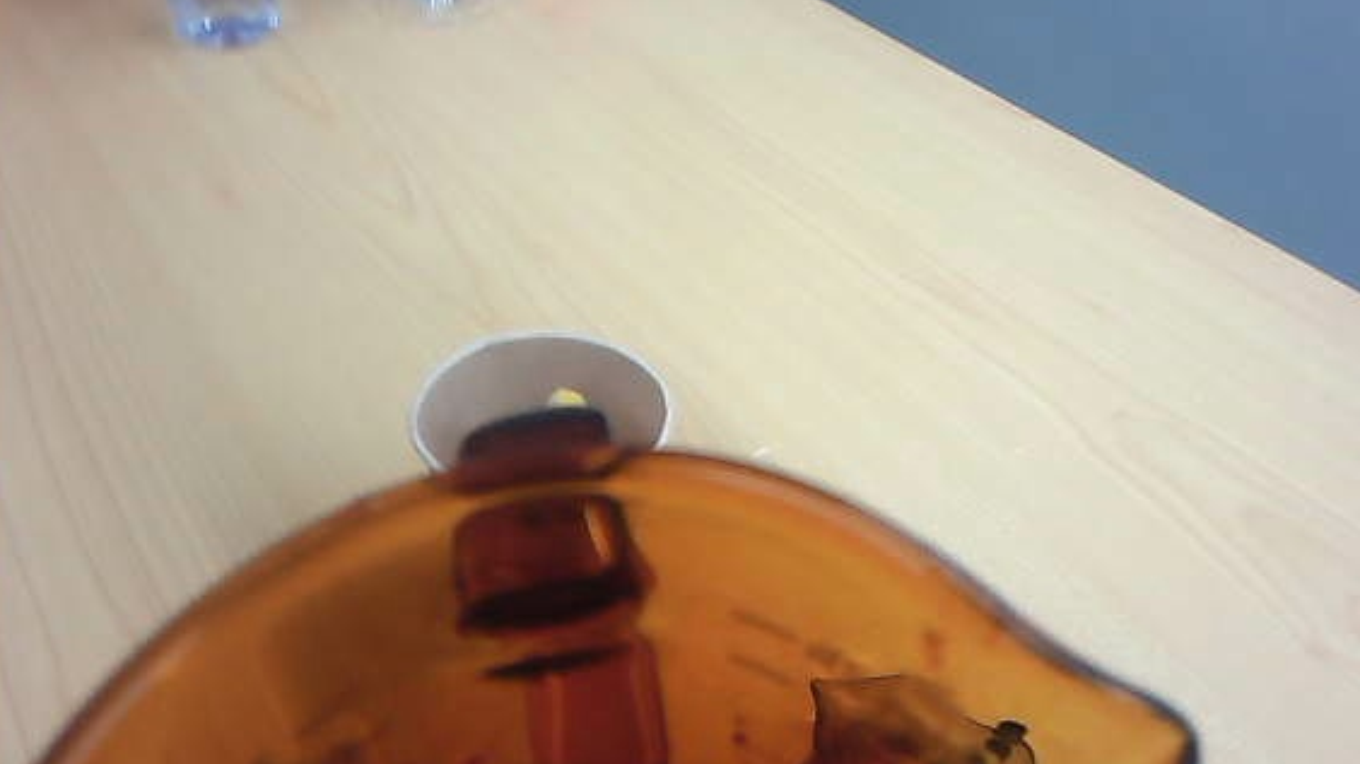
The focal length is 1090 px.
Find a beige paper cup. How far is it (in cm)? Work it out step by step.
Pixel: (507, 374)
Edge pixels: (413, 409), (662, 381)
Size in pixels = √((662 − 413)² + (409 − 381)²) = 251 px
True size ≈ 7.4 cm
Distance = focal length × true size / size in pixels = 1090 × 7.4 / 251 = 32.1 cm
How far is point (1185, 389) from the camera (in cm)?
50.7
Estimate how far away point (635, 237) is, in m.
0.565
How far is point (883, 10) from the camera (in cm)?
238.8
